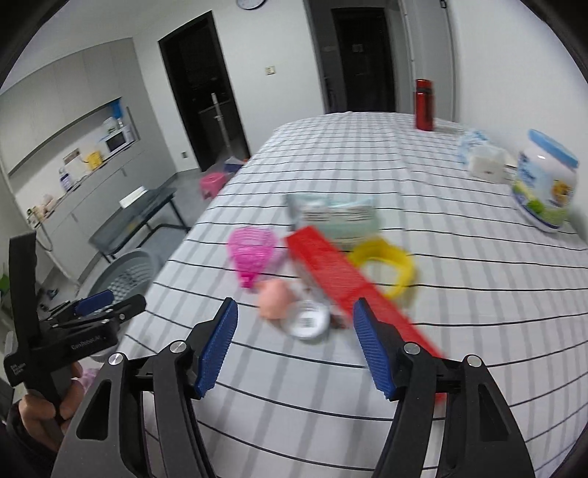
- What's farther from the viewpoint: the spot at (290, 418) or the spot at (185, 185)?
[A] the spot at (290, 418)
[B] the spot at (185, 185)
- [B] the spot at (185, 185)
- Depth to the spot at (387, 70), please.
[A] 232 centimetres
[B] 108 centimetres
- [A] 232 centimetres
- Find the depth of the spot at (193, 129).
[A] 72 centimetres
[B] 239 centimetres
[C] 131 centimetres
- [B] 239 centimetres
- What's the z-distance of the spot at (147, 310) from the camera?
[A] 26 centimetres
[B] 63 centimetres
[C] 99 centimetres
[D] 40 centimetres
- [A] 26 centimetres
- Checking: how far is the spot at (147, 310) from the spot at (463, 362)?
[A] 34 centimetres
[B] 58 centimetres
- [A] 34 centimetres
